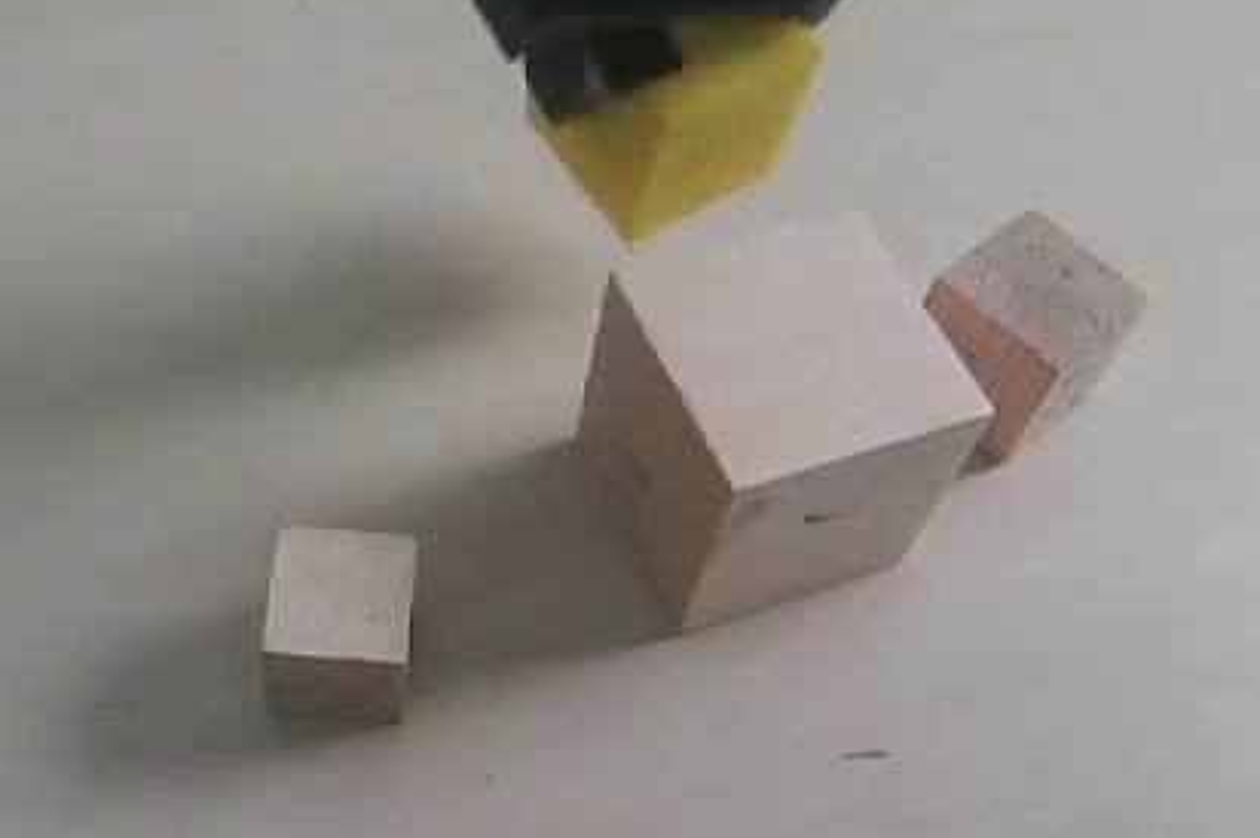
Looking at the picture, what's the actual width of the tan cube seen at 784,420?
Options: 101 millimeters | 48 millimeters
101 millimeters
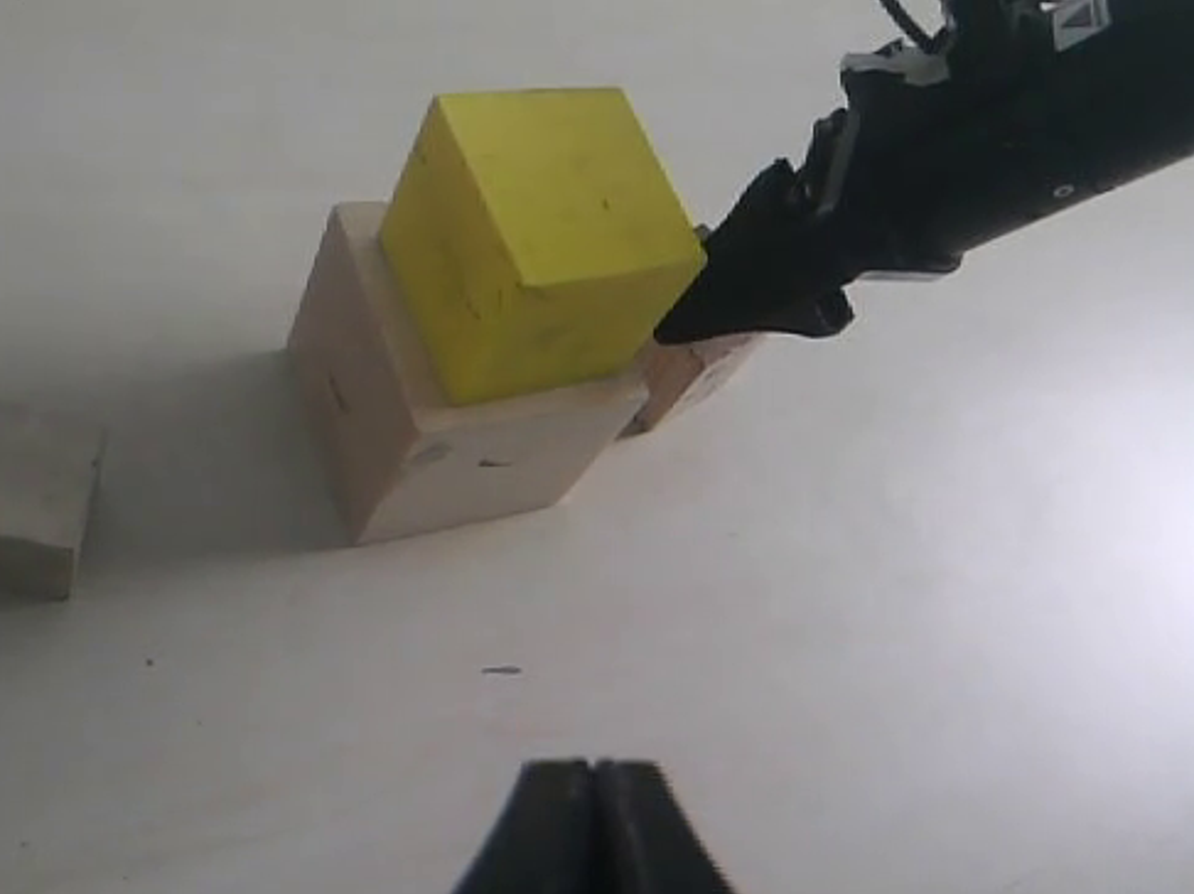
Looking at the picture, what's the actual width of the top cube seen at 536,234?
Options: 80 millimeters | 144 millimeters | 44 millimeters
80 millimeters
